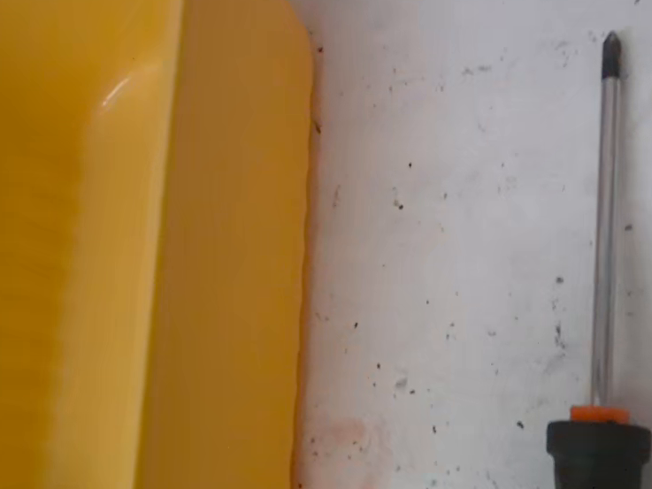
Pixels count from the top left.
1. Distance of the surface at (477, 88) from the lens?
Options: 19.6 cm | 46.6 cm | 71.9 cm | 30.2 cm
19.6 cm
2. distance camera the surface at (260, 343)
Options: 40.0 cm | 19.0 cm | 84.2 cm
19.0 cm
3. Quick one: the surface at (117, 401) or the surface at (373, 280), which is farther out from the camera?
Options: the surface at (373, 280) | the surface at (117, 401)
the surface at (117, 401)
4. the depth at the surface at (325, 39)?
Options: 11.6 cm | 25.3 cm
25.3 cm
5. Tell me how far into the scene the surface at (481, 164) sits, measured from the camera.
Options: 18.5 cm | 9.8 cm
18.5 cm
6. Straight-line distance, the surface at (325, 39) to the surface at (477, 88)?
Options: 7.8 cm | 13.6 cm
7.8 cm
